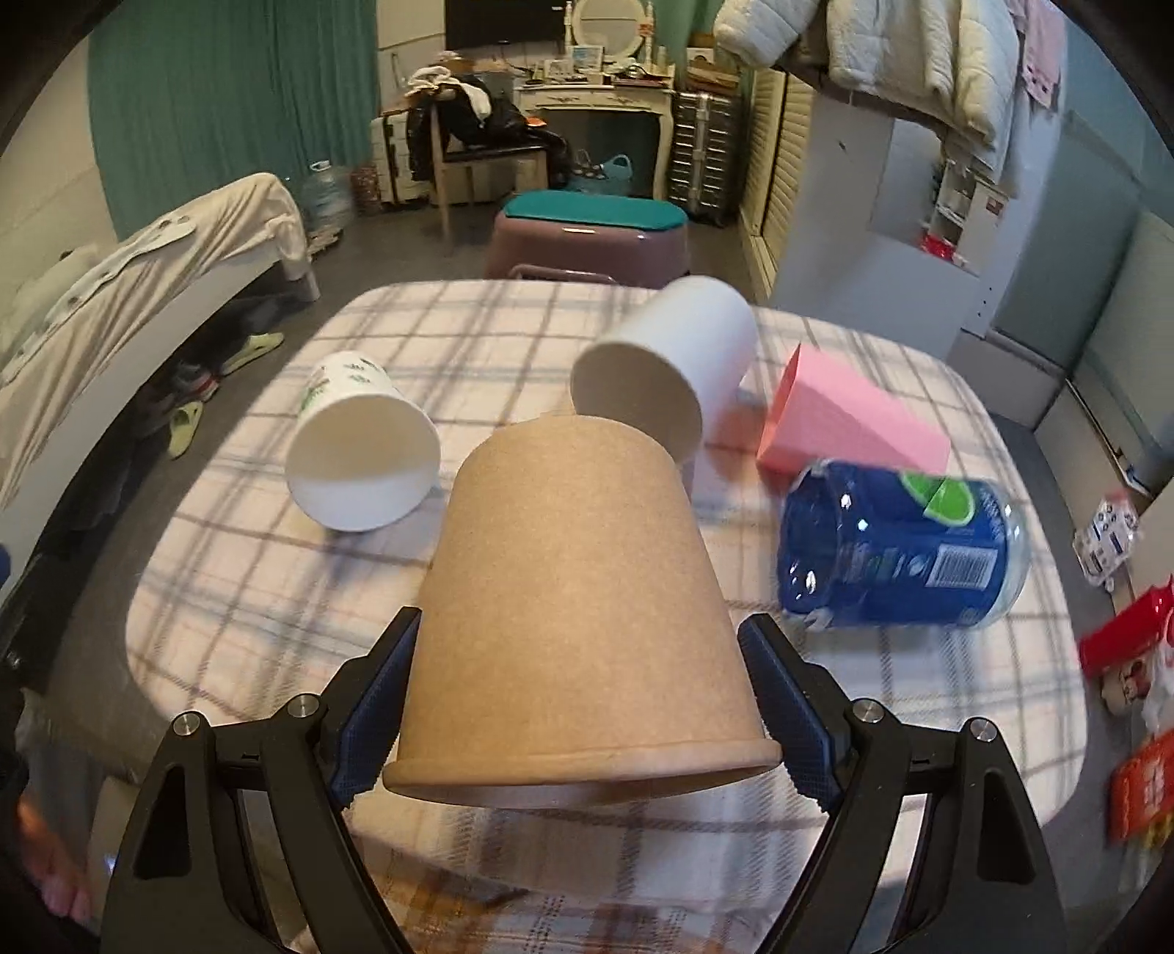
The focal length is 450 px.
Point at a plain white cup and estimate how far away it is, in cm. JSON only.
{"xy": [661, 375], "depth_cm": 18.2}
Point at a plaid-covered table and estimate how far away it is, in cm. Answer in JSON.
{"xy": [243, 588], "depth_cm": 17.6}
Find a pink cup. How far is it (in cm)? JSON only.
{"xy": [844, 426], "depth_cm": 18.1}
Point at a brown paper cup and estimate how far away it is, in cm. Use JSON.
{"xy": [573, 610], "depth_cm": 7.9}
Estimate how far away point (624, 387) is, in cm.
19.8
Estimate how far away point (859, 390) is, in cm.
18.5
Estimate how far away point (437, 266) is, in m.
1.565
